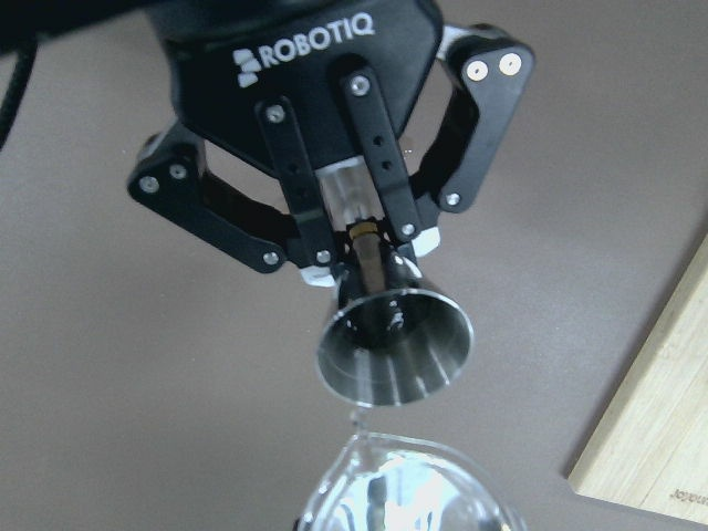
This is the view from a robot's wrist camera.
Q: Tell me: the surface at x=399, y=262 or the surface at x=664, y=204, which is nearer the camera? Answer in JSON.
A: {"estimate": "surface at x=399, y=262"}
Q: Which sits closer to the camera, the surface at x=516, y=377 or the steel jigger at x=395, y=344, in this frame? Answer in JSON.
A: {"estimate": "steel jigger at x=395, y=344"}
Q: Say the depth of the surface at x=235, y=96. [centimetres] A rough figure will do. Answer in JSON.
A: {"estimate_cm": 15}
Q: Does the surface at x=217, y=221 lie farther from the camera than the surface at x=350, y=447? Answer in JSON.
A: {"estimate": false}
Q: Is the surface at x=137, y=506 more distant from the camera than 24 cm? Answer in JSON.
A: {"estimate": true}
